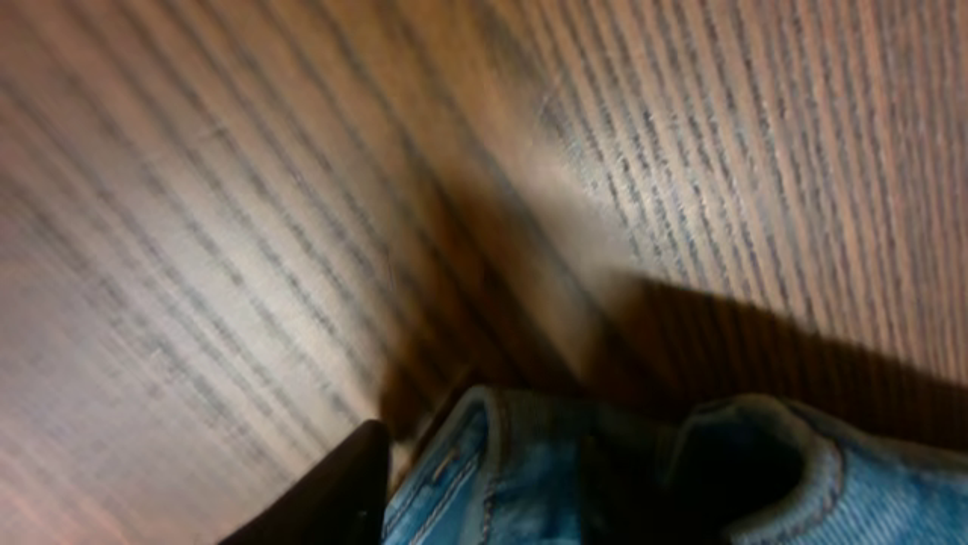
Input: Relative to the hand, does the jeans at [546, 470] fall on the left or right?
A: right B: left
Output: A
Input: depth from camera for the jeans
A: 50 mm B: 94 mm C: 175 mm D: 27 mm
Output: B
